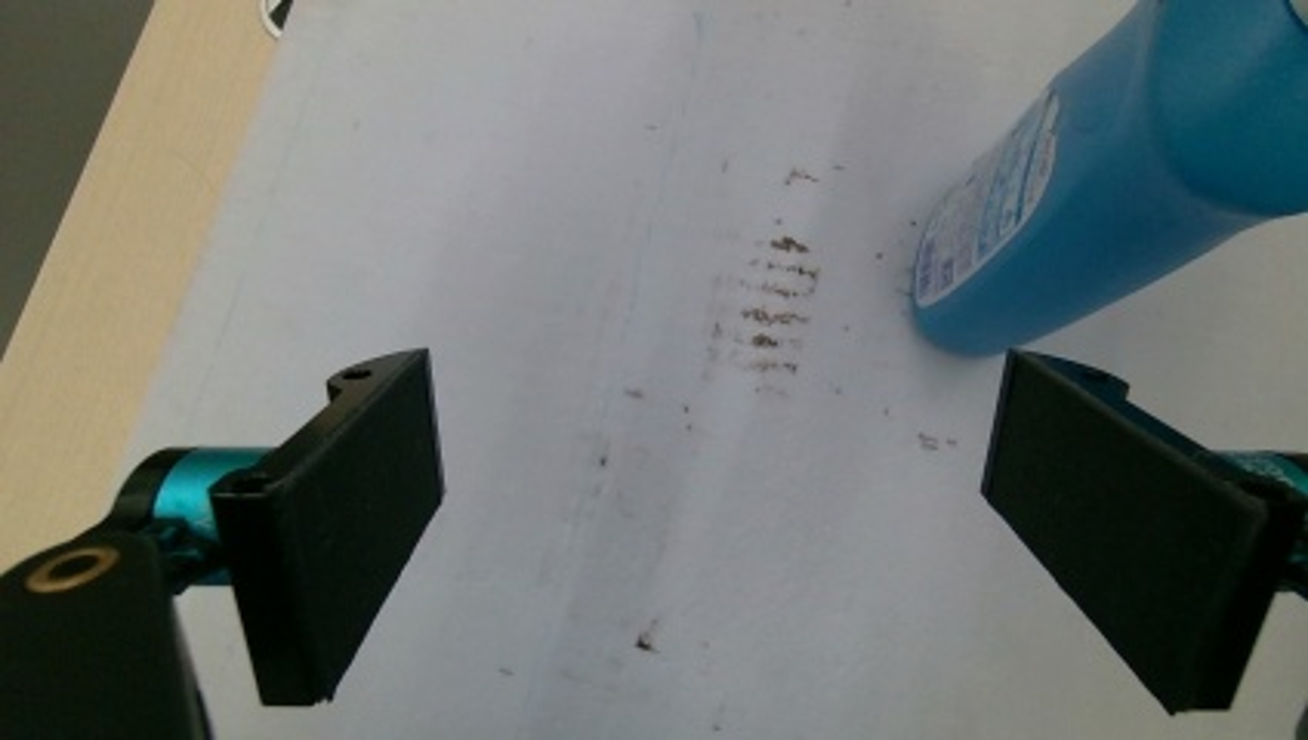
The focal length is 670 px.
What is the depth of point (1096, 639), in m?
0.27
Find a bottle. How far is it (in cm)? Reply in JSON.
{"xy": [1115, 171], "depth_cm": 15.8}
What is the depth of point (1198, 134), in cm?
13.7
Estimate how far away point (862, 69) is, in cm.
31.0
